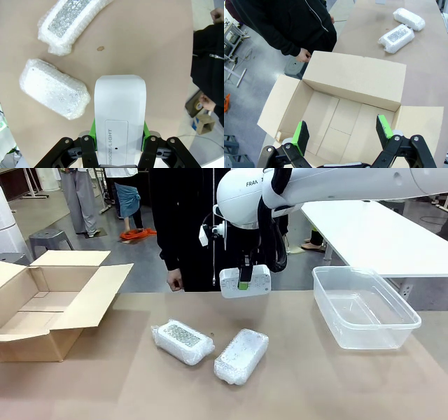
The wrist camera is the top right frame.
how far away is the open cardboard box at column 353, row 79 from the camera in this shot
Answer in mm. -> About 387mm.
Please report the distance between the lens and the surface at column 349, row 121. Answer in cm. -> Roughly 45cm.
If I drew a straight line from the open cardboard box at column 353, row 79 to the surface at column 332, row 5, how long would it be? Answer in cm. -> Roughly 262cm in a straight line.
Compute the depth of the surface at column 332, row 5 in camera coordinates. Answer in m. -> It's about 2.36m away.
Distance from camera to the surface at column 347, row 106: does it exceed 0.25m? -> yes
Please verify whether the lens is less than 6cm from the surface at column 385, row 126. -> no
